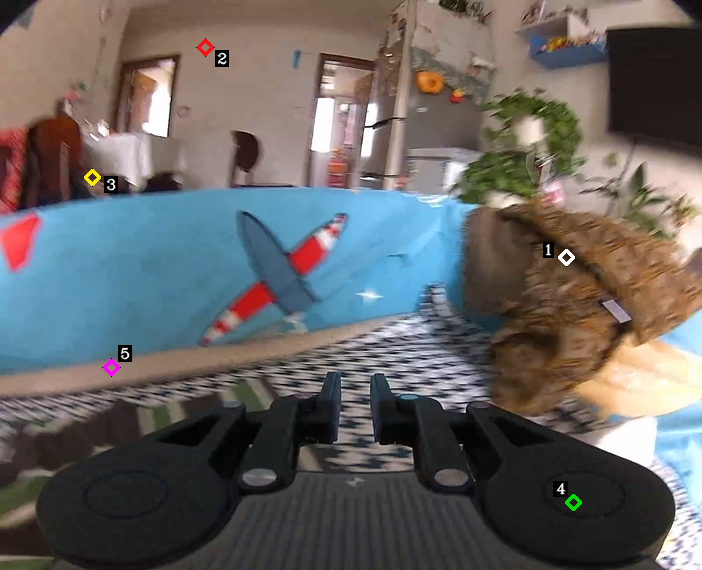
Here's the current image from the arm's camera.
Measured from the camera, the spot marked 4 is 4 cm away.
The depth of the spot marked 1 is 25 cm.
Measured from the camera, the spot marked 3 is 105 cm away.
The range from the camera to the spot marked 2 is 268 cm.
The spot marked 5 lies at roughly 26 cm from the camera.
